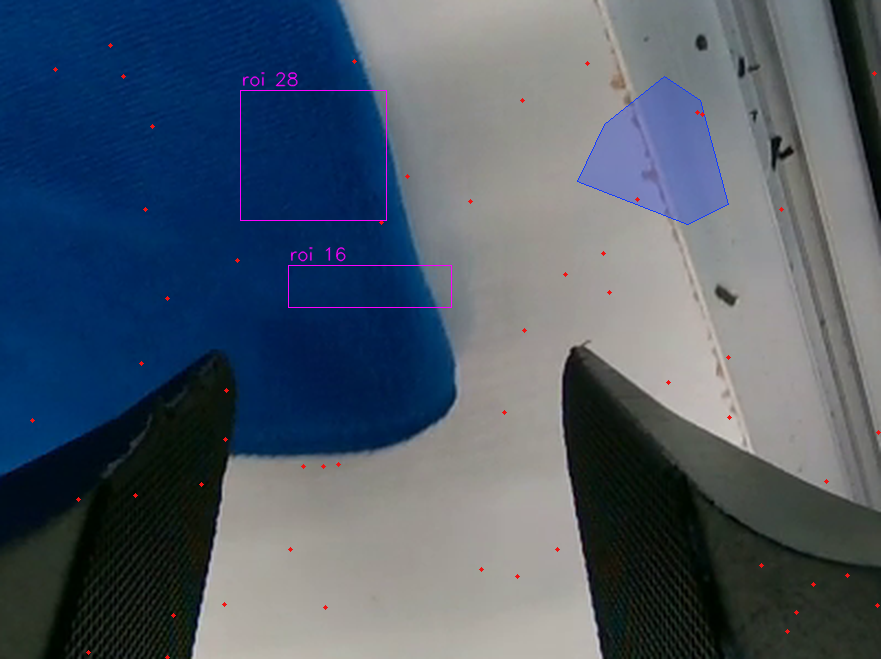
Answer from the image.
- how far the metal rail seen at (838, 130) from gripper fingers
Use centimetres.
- That's about 9.4 centimetres.
